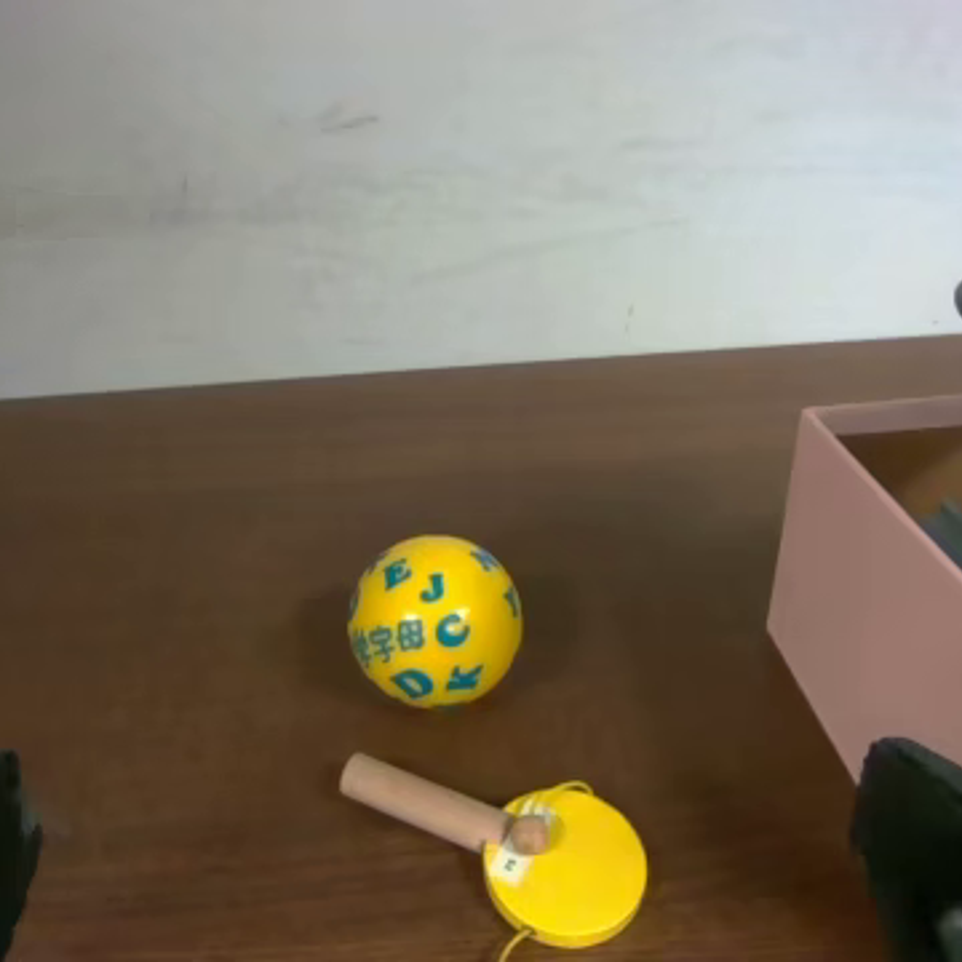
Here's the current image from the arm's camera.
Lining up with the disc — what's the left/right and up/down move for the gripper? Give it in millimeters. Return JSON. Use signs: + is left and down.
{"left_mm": -35, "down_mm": 149}
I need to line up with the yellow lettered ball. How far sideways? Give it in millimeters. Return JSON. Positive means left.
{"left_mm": 7}
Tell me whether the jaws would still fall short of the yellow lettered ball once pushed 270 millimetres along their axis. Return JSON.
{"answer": false}
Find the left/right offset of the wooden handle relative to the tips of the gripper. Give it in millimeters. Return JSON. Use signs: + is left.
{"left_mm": 23}
